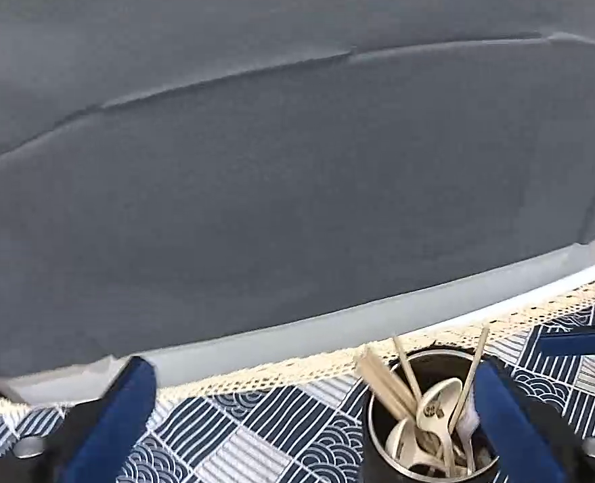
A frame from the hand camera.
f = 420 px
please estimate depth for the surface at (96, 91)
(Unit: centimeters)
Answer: 30.1 centimetres.
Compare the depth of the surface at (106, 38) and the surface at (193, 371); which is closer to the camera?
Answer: The surface at (106, 38).
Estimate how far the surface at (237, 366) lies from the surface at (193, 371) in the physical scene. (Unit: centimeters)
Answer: 5.7 centimetres.
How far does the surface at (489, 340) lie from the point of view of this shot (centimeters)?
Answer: 45.3 centimetres.
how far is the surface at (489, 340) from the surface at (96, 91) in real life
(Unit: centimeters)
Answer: 48.8 centimetres.
